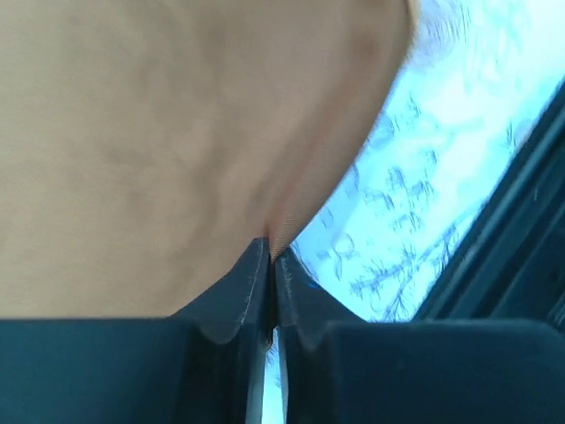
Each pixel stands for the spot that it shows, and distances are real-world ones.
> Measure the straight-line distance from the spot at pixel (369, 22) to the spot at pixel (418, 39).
2.2 centimetres or so.
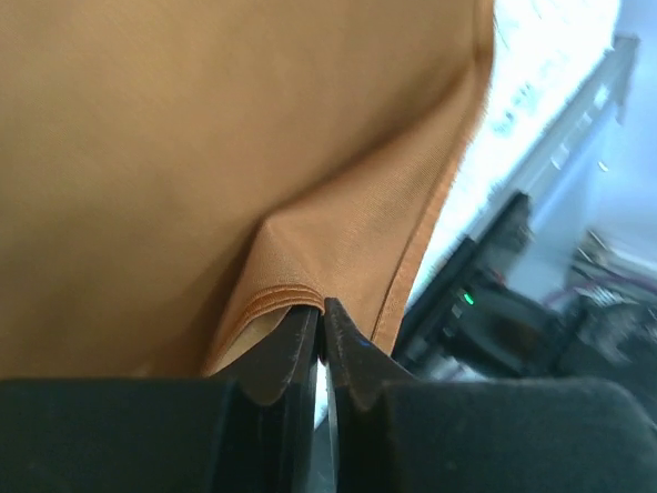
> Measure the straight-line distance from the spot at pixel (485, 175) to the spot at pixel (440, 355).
13.1 centimetres or so.
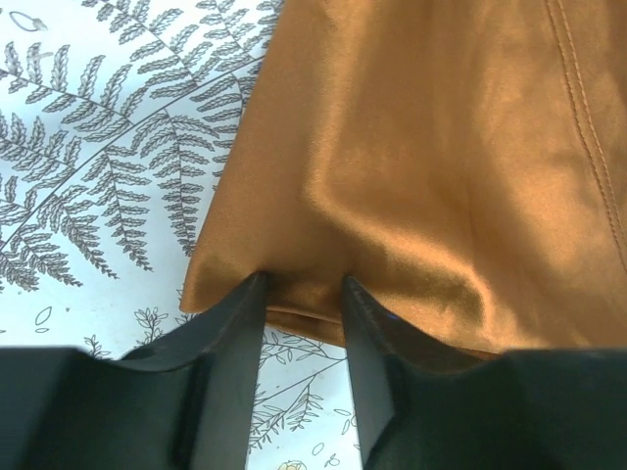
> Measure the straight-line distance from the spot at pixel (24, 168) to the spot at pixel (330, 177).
10.1 centimetres or so.
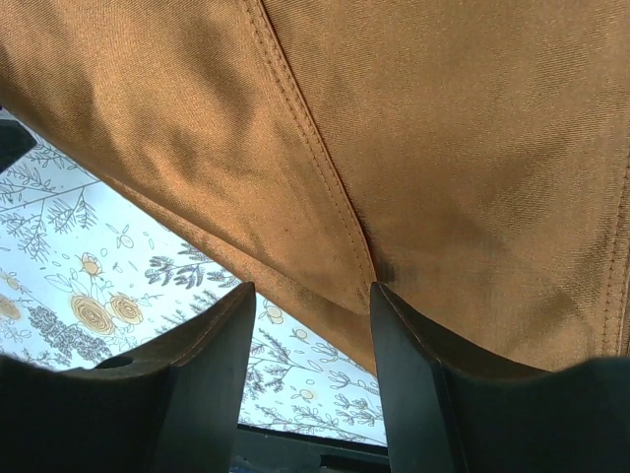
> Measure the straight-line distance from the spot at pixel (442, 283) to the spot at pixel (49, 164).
22.4 centimetres or so.
